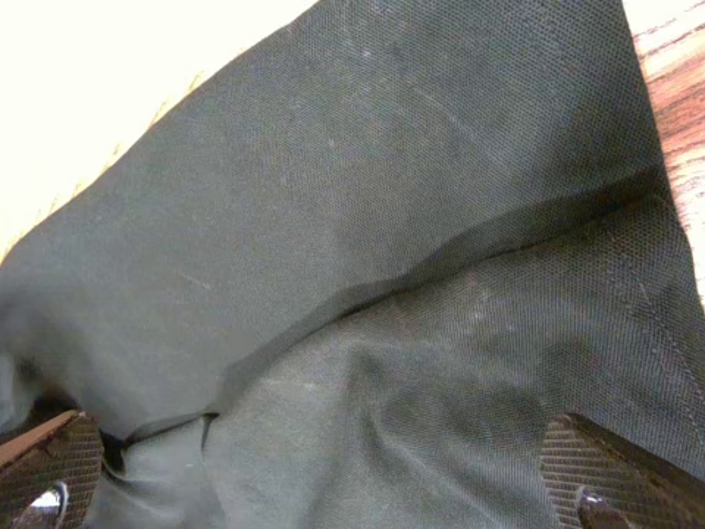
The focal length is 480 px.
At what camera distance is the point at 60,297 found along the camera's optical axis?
28.9 cm

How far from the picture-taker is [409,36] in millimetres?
142

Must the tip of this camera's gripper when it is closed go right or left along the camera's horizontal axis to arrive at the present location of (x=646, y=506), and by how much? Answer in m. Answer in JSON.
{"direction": "right", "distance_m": 0.048}

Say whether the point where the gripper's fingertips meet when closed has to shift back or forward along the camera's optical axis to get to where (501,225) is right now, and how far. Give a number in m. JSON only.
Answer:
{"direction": "forward", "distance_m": 0.058}

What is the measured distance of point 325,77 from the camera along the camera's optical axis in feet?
0.520

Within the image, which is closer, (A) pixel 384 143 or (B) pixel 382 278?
(A) pixel 384 143

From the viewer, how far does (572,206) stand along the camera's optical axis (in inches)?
5.57

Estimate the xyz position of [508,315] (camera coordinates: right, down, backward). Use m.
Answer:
(0.052, 0.017, -0.164)

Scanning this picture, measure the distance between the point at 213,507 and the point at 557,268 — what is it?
0.265 meters

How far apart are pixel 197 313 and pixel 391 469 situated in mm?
119

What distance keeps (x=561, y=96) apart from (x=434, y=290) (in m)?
0.073

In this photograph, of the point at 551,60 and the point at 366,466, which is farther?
the point at 366,466

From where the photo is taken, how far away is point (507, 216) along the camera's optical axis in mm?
151

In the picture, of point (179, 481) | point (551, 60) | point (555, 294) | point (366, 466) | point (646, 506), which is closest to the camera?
point (646, 506)

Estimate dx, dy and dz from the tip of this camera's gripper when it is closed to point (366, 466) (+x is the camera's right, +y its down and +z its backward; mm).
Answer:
(13, 60, -129)

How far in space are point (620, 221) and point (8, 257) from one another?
34.4 cm

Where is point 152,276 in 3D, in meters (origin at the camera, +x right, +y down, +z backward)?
(-0.104, 0.006, -0.240)

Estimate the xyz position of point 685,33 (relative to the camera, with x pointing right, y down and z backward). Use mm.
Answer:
(78, -54, -116)

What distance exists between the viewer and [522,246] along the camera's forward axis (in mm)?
152

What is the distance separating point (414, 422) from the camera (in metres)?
0.200

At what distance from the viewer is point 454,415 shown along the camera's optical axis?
190 mm

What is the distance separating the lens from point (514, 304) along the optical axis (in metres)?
0.161

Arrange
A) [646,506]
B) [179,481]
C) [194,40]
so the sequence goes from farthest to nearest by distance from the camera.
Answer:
1. [179,481]
2. [194,40]
3. [646,506]

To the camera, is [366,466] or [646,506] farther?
[366,466]

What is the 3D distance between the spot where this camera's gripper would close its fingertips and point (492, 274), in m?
0.089

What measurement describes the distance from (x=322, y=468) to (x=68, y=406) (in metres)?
0.228

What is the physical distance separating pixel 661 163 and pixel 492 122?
4.4 centimetres
